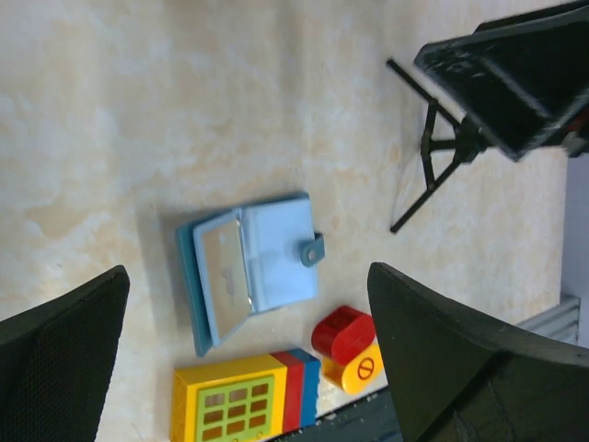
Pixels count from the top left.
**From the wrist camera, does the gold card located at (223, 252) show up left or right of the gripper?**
left

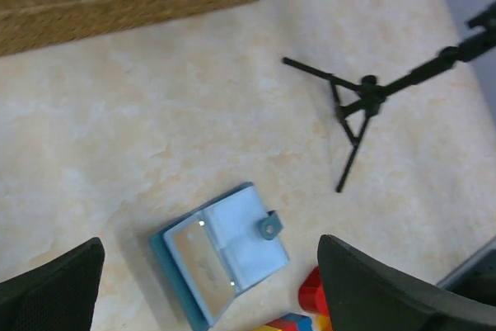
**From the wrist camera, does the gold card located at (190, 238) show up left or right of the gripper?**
left

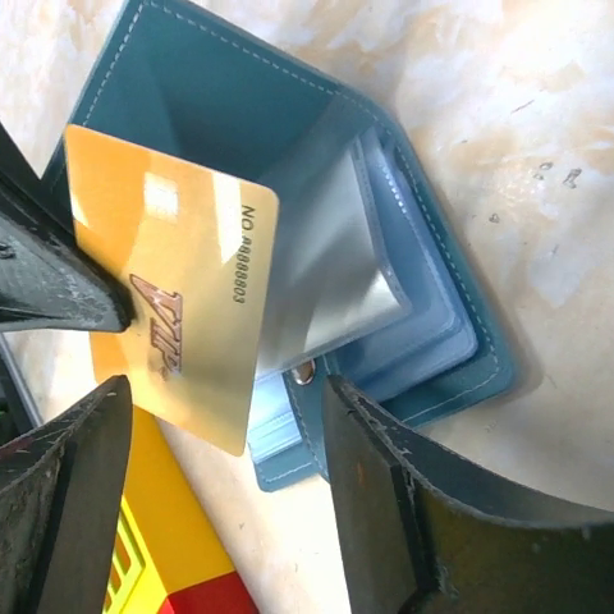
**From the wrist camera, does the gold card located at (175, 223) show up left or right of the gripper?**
left

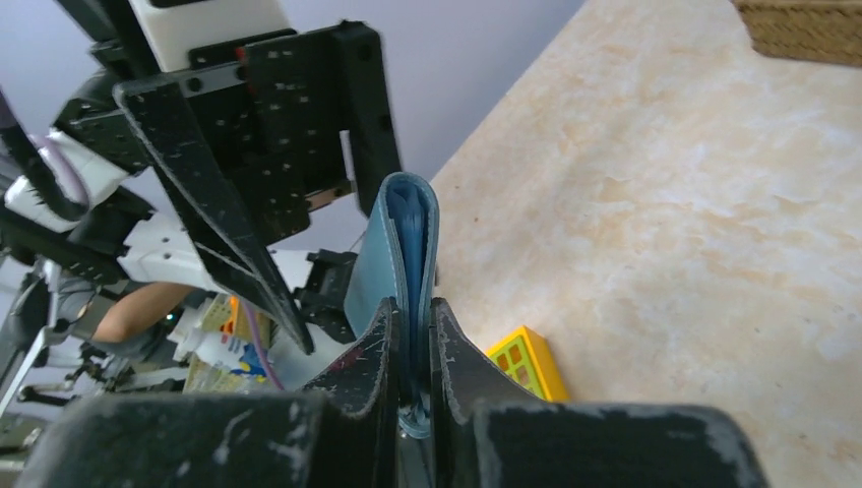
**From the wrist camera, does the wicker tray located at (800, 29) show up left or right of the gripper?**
right

